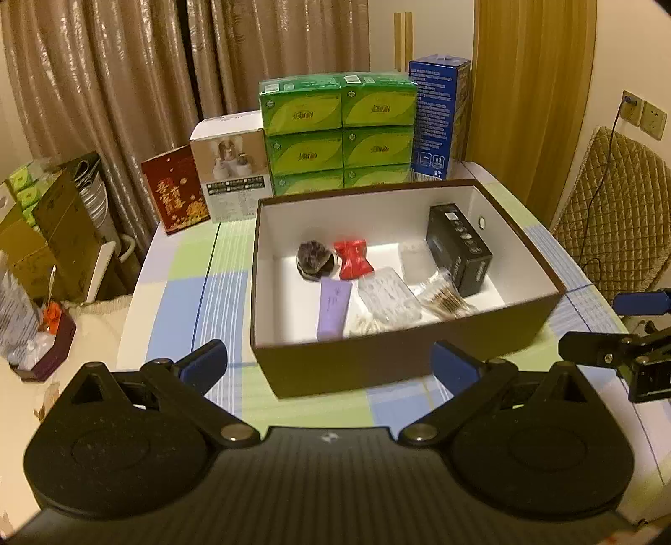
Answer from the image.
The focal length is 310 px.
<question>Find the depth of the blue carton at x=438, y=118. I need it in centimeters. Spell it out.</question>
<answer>Fifty centimetres.</answer>
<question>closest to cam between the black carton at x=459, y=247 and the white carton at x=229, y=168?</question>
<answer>The black carton.</answer>
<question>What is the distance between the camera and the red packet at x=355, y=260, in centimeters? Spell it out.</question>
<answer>Forty-six centimetres.</answer>
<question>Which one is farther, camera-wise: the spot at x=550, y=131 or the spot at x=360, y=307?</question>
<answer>The spot at x=550, y=131.</answer>
